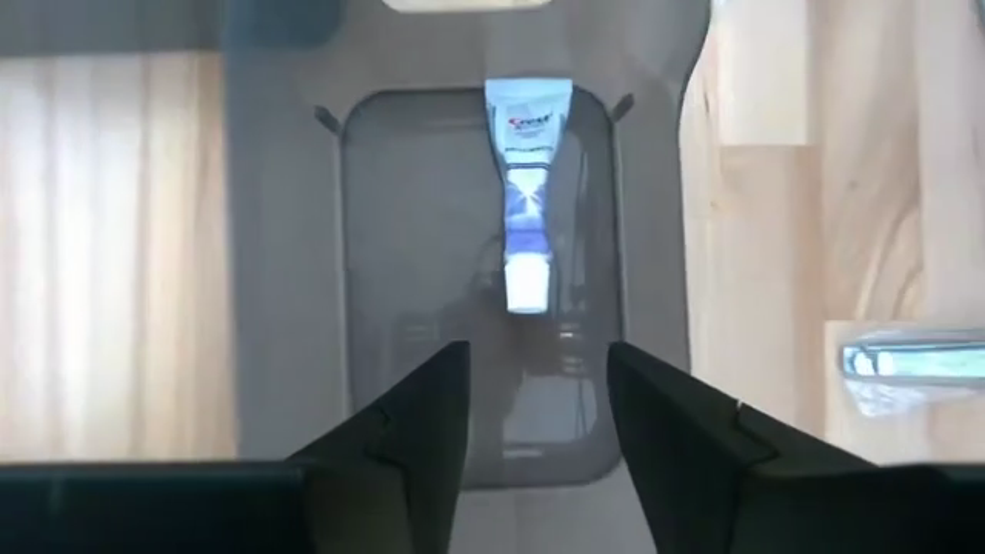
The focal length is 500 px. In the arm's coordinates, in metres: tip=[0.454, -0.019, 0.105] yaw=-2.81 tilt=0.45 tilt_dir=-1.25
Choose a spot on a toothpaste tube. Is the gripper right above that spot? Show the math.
Toothpaste tube: at (527, 191)
Where the gripper would land: (522, 351)
Error right in the picture ~ 0.002 m
Error up in the picture ~ 0.060 m
Picture right, in the arm's axes = (cos(yaw), sin(yaw)) = (cos(-2.81), sin(-2.81)) = (-0.946, -0.326)
Picture up, in the arm's axes = (-sin(yaw), cos(yaw)) = (0.326, -0.946)
Move = error right * picture right + error up * picture up = 0.002 * (-0.946, -0.326) + 0.060 * (0.326, -0.946) = (0.018, -0.057) m
New position = tip + move = (0.454, -0.019) + (0.018, -0.057) = (0.472, -0.076) m
Length of the move = sqrt(0.018**2 + (-0.057)**2) = 0.060 m
Lined up (within 0.02 m)? 0.060 >= 0.02, so no
